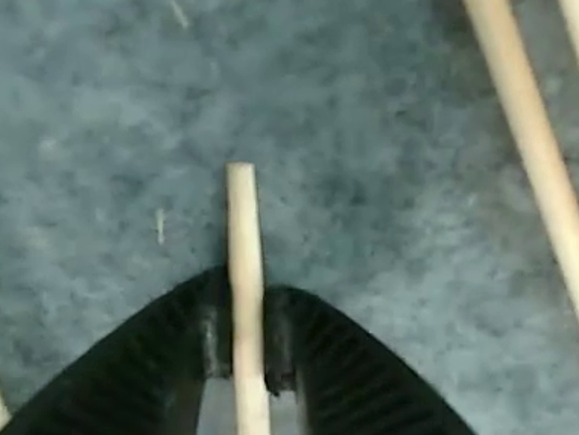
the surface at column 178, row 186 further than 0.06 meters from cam yes
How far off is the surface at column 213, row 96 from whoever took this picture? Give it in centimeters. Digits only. 10.5
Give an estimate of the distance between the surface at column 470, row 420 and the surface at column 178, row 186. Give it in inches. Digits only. 2.7
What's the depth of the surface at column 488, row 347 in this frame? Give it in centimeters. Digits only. 12.3
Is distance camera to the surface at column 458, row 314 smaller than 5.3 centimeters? no
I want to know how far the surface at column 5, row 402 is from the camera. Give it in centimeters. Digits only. 12.8
